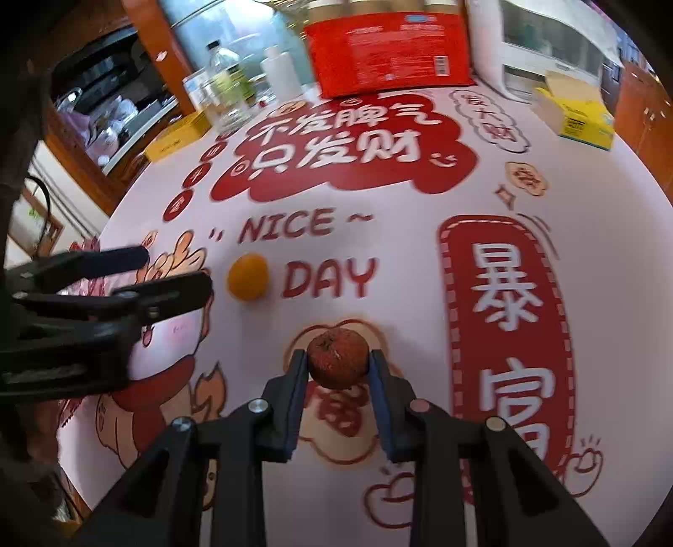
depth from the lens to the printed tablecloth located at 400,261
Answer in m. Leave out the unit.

0.181

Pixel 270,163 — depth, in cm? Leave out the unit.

28.7

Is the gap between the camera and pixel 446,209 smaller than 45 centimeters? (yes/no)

yes

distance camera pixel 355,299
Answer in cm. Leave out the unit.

17.5

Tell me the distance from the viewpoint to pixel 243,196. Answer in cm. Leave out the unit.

26.5

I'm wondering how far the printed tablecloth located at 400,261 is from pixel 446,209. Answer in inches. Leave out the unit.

2.6

